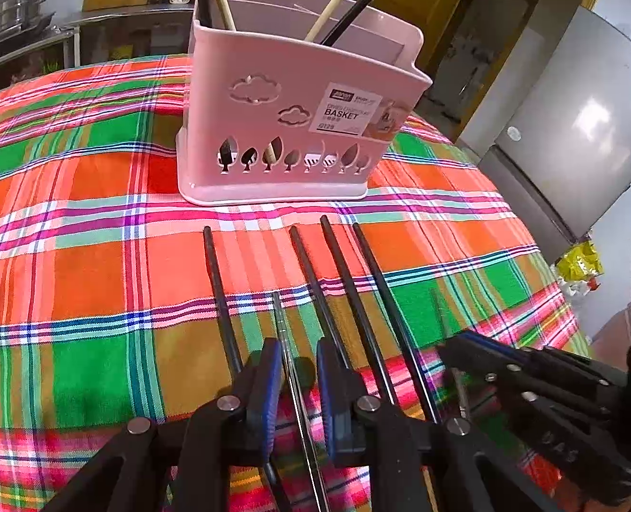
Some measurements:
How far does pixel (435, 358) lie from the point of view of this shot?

about 0.16m

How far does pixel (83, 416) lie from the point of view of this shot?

about 0.08m

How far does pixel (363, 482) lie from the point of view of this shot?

about 0.11m

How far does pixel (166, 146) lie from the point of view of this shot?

about 0.20m

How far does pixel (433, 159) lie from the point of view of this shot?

about 0.32m

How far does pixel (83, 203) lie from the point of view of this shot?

about 0.14m

